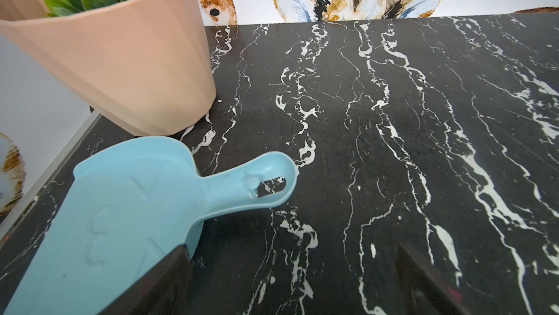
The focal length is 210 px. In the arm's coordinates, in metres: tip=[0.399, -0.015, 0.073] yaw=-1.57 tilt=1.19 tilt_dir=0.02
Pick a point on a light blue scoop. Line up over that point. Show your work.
Light blue scoop: at (130, 213)
Where the gripper would land: (298, 279)
Offset right in the picture ≈ -0.128 m
Offset up in the picture ≈ 0.040 m
Picture right, in the arm's axes = (cos(yaw), sin(yaw)) = (cos(-1.57), sin(-1.57)) = (0.001, -1.000)
Picture up, in the arm's axes = (-sin(yaw), cos(yaw)) = (1.000, 0.001)
Move = offset right × picture right + offset up × picture up = -0.128 × (0.001, -1.000) + 0.040 × (1.000, 0.001) = (0.040, 0.128) m
Target = tip + move = (0.399, -0.015) + (0.040, 0.128) = (0.439, 0.113) m
Distance to move = √(0.040² + 0.128²) = 0.134 m
Lined up before the move (within 0.02 m)? 0.134 ≥ 0.02, so no
